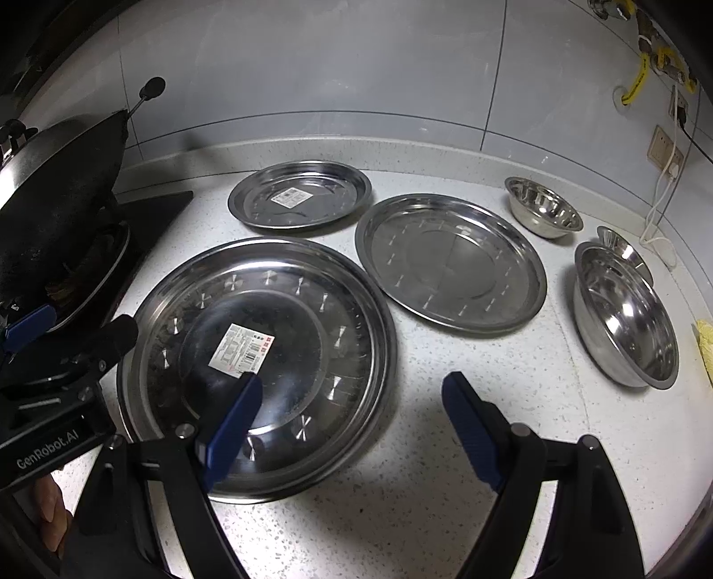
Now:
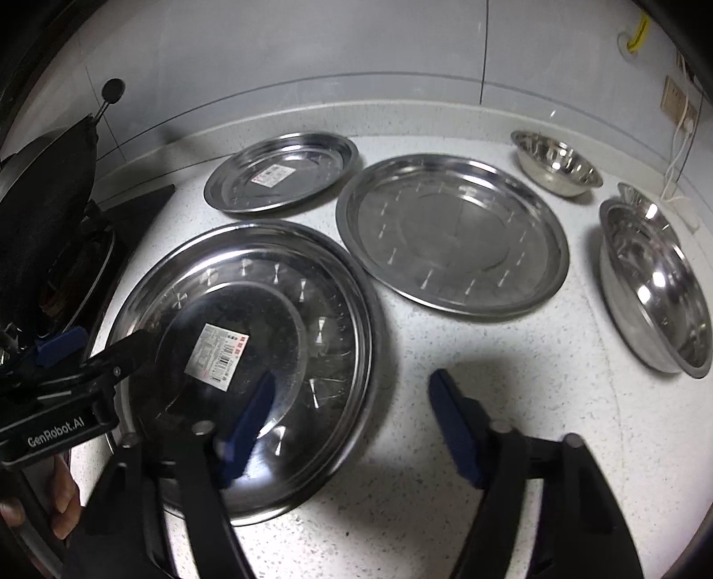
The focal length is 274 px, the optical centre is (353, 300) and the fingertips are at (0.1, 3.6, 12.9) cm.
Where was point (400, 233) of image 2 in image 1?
[405, 261]
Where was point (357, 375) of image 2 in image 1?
[372, 374]
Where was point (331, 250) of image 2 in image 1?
[351, 270]
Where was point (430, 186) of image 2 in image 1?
[432, 223]
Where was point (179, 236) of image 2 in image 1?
[201, 242]
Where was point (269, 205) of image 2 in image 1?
[290, 224]
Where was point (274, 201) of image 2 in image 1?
[294, 221]
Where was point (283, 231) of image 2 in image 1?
[307, 250]
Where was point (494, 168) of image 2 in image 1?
[488, 211]
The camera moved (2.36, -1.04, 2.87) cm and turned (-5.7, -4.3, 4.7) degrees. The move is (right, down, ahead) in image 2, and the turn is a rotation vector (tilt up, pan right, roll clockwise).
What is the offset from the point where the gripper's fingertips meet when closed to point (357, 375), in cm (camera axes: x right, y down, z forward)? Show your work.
Match in image 1: (372, 374)
Lens distortion: small
Corrected for the turn = (372, 374) rotated by (5.7, 4.3, -4.7) degrees = (397, 343)
Disparity in x = 397 − 357 = 40 px
Pixels from centre = 397 − 353 = 44 px
Depth = (focal length × move right − pixels from centre × move ahead) / disparity = (274 × 2.36 − 44 × 2.87) / 40 = (646.64 − 126.28) / 40 = 520.36 / 40 = 13.0 cm
Right of the camera = (x − centre x) × depth / focal length = (357 − 353) × 13.0 / 274 = 0.2 cm
Down from the camera = (y − centre y) × depth / focal length = (375 − 300) × 13.0 / 274 = 3.6 cm
Offset = (right, down, depth) − fingertips = (0.2, 3.6, 13.0) − (0.1, 3.6, 12.9) = (0.1, 0.0, 0.1) cm
Between the fingers? yes
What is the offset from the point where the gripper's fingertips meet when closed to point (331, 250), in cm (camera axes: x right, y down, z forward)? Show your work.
Match in image 1: (351, 270)
Lens distortion: small
Corrected for the turn = (351, 270) rotated by (5.7, 4.3, -4.7) degrees = (368, 241)
Disparity in x = 368 − 331 = 37 px
Pixels from centre = 368 − 353 = 15 px
Depth = (focal length × move right − pixels from centre × move ahead) / disparity = (274 × 2.36 − 15 × 2.87) / 37 = (646.64 − 43.05) / 37 = 603.59 / 37 = 16.3 cm
Right of the camera = (x − centre x) × depth / focal length = (331 − 353) × 16.3 / 274 = -1.3 cm
Down from the camera = (y − centre y) × depth / focal length = (250 − 300) × 16.3 / 274 = -3.0 cm
Offset = (right, down, depth) − fingertips = (-1.3, -3.0, 16.3) − (0.1, 3.6, 12.9) = (-1.4, -6.6, 3.4) cm
Between the fingers? no
